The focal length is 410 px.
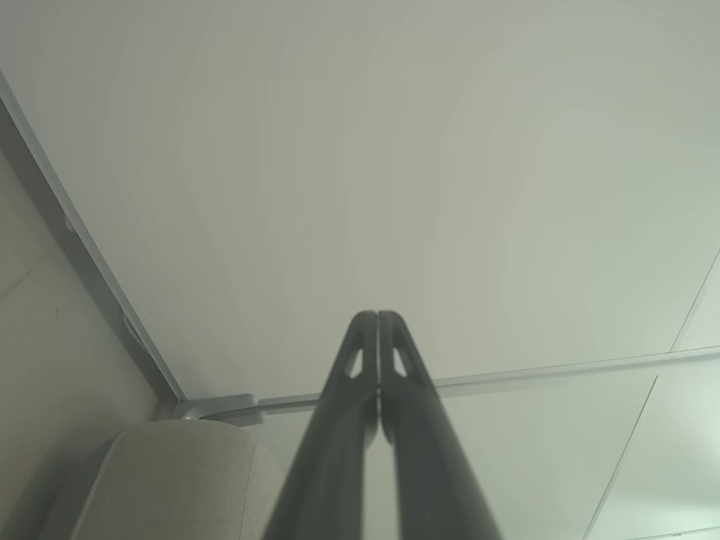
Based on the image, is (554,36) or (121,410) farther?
(121,410)

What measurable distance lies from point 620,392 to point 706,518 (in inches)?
33.83

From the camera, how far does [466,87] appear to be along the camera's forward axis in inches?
21.18

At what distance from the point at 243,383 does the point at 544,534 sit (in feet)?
3.450

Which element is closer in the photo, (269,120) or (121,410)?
(269,120)

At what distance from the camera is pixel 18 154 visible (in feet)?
2.135

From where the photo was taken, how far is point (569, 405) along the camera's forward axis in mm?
895

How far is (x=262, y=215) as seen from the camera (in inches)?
26.82

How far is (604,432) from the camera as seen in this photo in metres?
0.957

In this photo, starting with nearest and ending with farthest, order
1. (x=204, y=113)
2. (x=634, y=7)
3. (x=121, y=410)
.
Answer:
1. (x=634, y=7)
2. (x=204, y=113)
3. (x=121, y=410)

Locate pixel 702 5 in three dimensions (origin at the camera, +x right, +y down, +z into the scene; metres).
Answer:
(0.413, -0.321, 0.451)

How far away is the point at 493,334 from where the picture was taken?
2.655 ft

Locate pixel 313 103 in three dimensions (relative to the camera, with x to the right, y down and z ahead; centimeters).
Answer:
(-6.5, -22.8, 56.6)

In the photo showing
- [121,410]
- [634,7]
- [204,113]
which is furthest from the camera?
[121,410]

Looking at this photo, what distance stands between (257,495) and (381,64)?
622 mm

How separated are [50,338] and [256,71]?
54.0 centimetres

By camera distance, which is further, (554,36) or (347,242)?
(347,242)

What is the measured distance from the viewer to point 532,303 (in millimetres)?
755

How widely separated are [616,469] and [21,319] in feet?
4.464

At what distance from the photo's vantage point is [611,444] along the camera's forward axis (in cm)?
98.6

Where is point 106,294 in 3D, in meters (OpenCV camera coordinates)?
(-0.506, 0.050, 0.839)

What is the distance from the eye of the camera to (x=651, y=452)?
1020mm

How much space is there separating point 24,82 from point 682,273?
107.5 cm
